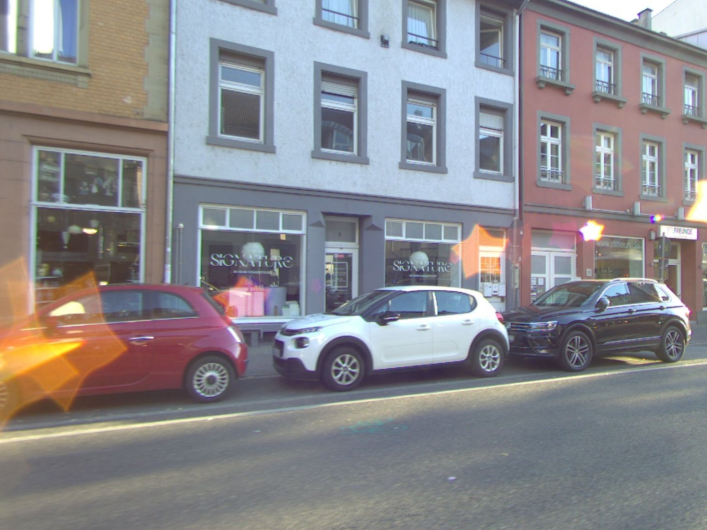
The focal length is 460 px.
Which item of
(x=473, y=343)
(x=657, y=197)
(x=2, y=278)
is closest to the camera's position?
(x=473, y=343)

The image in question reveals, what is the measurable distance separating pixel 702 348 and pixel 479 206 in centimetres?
627

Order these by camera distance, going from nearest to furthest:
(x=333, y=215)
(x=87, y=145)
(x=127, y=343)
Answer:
(x=127, y=343) < (x=87, y=145) < (x=333, y=215)

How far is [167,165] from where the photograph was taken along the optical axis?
970 centimetres

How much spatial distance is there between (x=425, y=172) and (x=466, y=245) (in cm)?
226

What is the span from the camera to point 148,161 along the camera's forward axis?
972cm

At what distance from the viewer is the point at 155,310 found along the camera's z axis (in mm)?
6031

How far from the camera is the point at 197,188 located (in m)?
10.00

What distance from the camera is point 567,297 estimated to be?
10.1 metres

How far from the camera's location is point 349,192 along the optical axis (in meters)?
11.2

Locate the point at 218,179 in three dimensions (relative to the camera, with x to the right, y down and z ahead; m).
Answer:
(-2.88, -1.78, 10.10)

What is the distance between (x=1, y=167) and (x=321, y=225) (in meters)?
6.12

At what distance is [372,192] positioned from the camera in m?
11.5

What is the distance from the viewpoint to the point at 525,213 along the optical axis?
1332 centimetres

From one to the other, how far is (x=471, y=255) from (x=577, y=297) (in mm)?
3177

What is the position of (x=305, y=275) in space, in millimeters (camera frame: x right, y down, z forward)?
(-1103, 229, 10850)

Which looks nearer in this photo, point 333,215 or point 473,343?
point 473,343

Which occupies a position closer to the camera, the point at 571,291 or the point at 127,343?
the point at 127,343

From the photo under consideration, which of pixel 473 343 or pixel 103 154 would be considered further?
pixel 103 154

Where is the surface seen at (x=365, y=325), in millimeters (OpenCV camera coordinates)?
(186, 855, 6716)

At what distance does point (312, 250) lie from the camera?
10954 millimetres

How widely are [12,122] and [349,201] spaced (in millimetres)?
6662

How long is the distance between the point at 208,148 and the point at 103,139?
1.93 m
